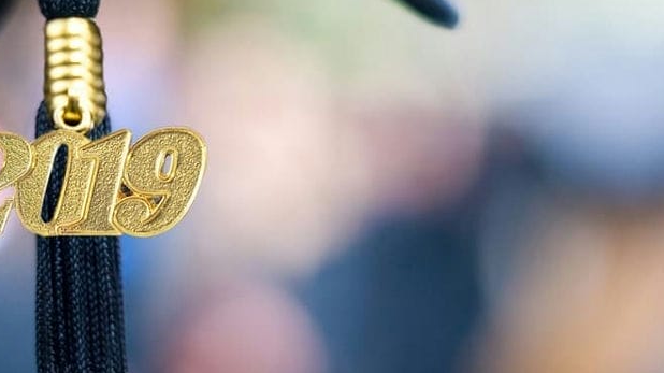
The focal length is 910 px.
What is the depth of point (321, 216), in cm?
15.1
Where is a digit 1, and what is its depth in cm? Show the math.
Pixel: (98, 184)
Endpoints: (84, 234), (116, 131)
Size in pixels = sqrt((116 - 84)**2 + (234 - 131)**2) = 108 px
Real size ~ 1.3 cm
Depth = focal length * real size / size in pixels = 910 * 1.3 / 108 = 11.0 cm
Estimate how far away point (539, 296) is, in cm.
15.1
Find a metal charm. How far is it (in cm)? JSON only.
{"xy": [87, 183], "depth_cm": 11.3}
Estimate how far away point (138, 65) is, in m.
0.150
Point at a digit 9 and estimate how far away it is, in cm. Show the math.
Pixel: (160, 184)
Endpoints: (132, 234), (188, 129)
Size in pixels = sqrt((188 - 132)**2 + (234 - 129)**2) = 119 px
Real size ~ 1.5 cm
Depth = focal length * real size / size in pixels = 910 * 1.5 / 119 = 11.5 cm
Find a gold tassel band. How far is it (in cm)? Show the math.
Pixel: (74, 74)
Endpoints: (70, 17), (78, 131)
Size in pixels = sqrt((78 - 70)**2 + (131 - 17)**2) = 114 px
Real size ~ 1.5 cm
Depth = focal length * real size / size in pixels = 910 * 1.5 / 114 = 12.0 cm
